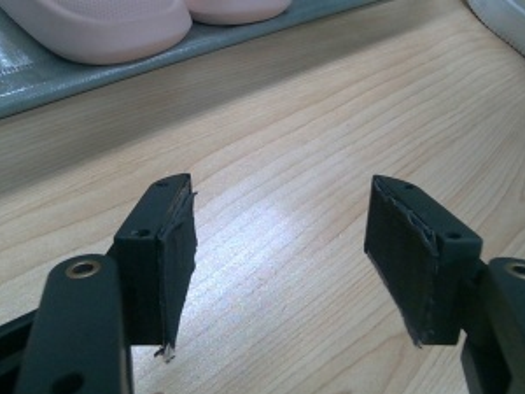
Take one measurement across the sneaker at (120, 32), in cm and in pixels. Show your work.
Physical span: about 8.2 cm
Edges: (28, 32), (186, 32)
Span in the image = 186 - 28 = 158 px
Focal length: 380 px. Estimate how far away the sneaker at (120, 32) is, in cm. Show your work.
Depth = focal length * physical span / span in the image = 380 * 8.2 / 158 = 19.7 cm
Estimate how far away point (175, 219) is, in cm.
8.9
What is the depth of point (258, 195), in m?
0.20
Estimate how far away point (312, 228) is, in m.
0.19
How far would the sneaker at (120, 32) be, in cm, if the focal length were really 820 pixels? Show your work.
Depth = focal length * physical span / span in the image = 820 * 8.2 / 158 = 42.6 cm
